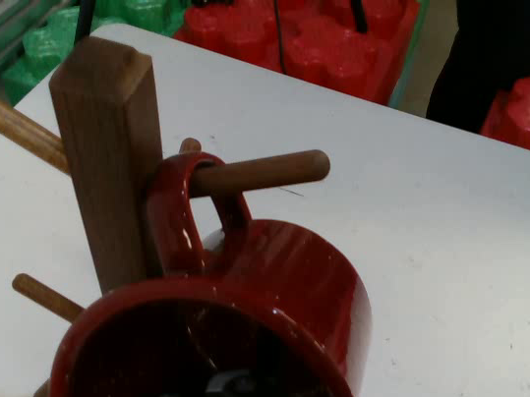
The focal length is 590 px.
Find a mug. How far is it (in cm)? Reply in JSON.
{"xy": [265, 299], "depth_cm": 17.1}
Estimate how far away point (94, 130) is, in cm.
17.0
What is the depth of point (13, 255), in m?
0.499
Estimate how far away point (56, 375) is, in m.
0.185
